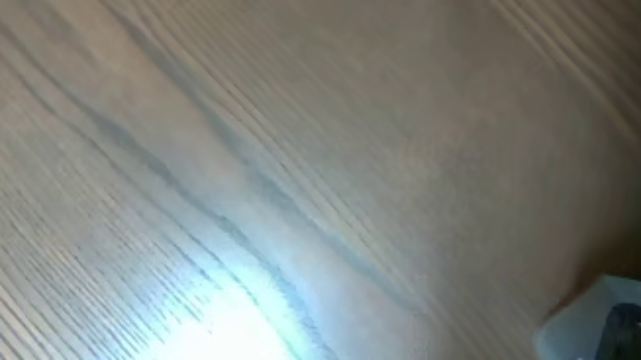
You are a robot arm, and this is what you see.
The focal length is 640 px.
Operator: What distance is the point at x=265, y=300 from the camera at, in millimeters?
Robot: 457
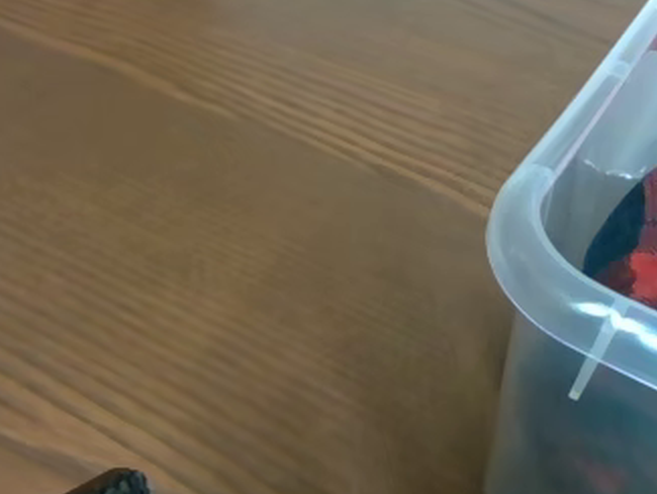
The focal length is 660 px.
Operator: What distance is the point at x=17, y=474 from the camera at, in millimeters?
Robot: 235
